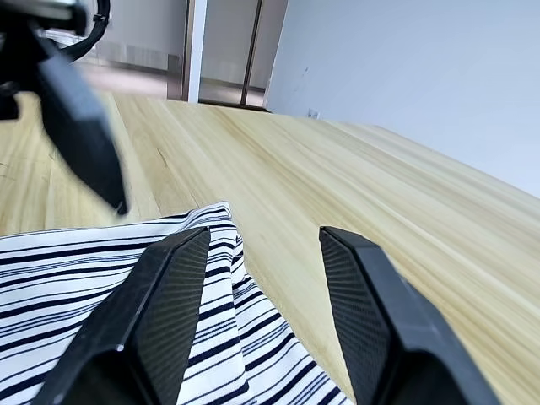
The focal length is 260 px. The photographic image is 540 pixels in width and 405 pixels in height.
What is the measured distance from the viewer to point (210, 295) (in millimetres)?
173

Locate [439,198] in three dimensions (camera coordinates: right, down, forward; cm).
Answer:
(30.3, -3.4, 45.7)

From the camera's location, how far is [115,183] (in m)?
0.103

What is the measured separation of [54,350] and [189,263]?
107 millimetres

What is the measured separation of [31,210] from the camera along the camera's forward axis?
211 mm

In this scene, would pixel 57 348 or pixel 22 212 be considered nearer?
pixel 57 348

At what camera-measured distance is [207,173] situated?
0.335 metres

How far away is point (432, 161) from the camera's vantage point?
27.26 inches

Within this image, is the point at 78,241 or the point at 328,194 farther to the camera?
the point at 328,194

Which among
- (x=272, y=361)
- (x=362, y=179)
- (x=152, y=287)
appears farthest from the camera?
(x=362, y=179)

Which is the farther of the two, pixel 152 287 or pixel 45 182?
pixel 45 182

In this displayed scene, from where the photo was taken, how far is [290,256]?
0.768ft

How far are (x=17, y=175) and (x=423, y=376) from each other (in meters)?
0.345

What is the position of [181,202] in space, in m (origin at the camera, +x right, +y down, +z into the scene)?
(-0.090, -0.015, 0.264)

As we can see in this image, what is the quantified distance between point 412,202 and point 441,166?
35.0 centimetres

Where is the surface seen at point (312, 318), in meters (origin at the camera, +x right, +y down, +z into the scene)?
(0.031, 0.072, 0.183)

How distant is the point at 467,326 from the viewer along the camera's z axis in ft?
0.692

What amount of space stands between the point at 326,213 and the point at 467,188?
0.430 metres

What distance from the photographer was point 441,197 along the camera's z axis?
464 mm

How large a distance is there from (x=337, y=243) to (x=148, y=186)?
25.2 centimetres

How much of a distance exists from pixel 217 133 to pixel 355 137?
428 mm

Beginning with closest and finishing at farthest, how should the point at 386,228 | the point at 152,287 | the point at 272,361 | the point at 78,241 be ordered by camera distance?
the point at 152,287 < the point at 272,361 < the point at 78,241 < the point at 386,228

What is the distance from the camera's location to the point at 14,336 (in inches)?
5.03
